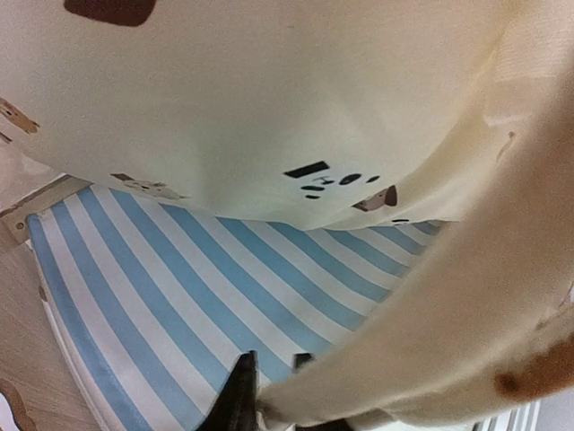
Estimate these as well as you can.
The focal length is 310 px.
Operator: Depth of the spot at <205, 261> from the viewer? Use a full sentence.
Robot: In this image, the depth of the spot at <205, 261> is roughly 0.297 m.
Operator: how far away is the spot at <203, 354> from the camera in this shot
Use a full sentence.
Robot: The range from the camera to the spot at <203, 354> is 0.227 m.
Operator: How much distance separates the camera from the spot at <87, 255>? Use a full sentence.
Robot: In this image, the depth of the spot at <87, 255> is roughly 0.274 m.
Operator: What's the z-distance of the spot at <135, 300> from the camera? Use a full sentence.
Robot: In this image, the depth of the spot at <135, 300> is roughly 0.252 m.
